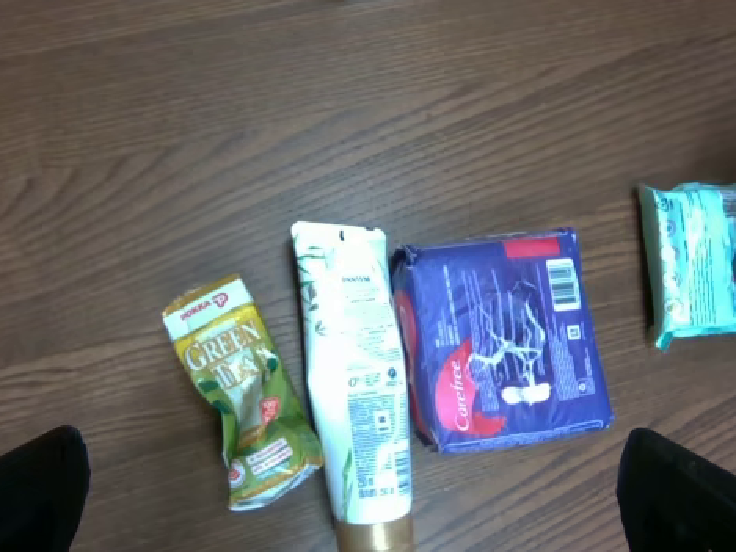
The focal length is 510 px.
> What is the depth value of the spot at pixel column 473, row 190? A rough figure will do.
39 cm.
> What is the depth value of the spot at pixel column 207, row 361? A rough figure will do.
29 cm.
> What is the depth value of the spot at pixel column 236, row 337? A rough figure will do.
30 cm.
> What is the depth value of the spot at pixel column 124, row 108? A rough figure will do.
35 cm.
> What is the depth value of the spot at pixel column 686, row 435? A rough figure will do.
39 cm.
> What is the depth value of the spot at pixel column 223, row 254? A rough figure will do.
35 cm.
